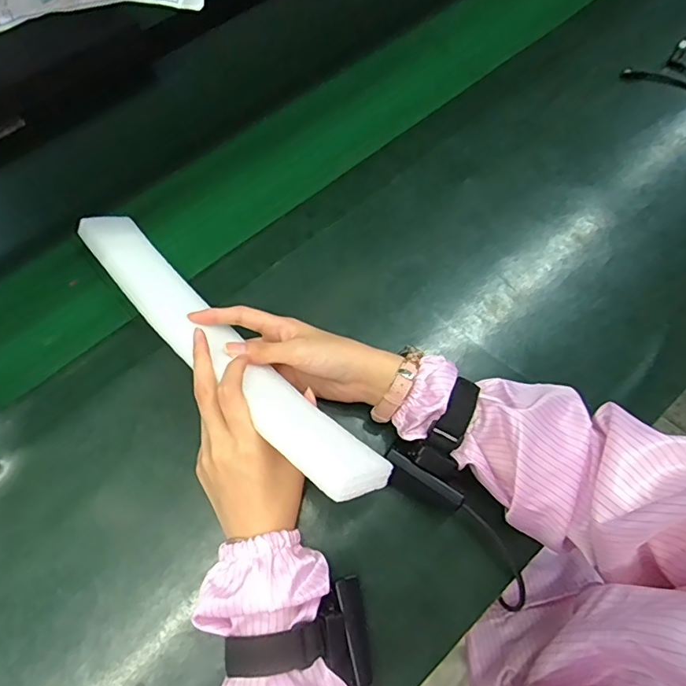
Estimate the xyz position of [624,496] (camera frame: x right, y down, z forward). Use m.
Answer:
(0.183, 0.101, 0.334)

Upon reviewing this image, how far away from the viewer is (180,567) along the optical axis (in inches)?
15.17

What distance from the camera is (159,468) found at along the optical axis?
0.413 meters

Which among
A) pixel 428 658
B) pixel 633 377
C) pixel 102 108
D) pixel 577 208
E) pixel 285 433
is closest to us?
pixel 285 433

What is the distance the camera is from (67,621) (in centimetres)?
36.3

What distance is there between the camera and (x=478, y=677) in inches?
17.36

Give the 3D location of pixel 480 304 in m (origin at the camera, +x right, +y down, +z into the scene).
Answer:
(0.134, -0.038, 0.497)

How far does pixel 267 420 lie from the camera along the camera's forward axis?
1.133 ft

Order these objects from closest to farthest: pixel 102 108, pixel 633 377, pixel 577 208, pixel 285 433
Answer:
1. pixel 285 433
2. pixel 633 377
3. pixel 577 208
4. pixel 102 108

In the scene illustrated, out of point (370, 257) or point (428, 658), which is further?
point (370, 257)

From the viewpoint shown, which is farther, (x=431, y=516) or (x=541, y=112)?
(x=541, y=112)

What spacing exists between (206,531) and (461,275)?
0.339 meters

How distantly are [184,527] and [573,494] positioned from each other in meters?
0.302

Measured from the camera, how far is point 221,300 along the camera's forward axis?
46.6cm

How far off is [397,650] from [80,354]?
373 mm

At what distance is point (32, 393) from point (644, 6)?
0.844 meters

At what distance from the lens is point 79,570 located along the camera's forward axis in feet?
1.233

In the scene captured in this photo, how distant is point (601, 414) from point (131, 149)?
2.105 ft

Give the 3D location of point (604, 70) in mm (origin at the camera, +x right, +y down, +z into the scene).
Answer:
(315, -330, 619)

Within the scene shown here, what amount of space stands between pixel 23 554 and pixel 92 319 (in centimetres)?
20.9

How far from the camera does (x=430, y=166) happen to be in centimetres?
54.6

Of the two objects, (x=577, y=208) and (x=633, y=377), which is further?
(x=577, y=208)

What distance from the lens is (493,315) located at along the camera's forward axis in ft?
1.621
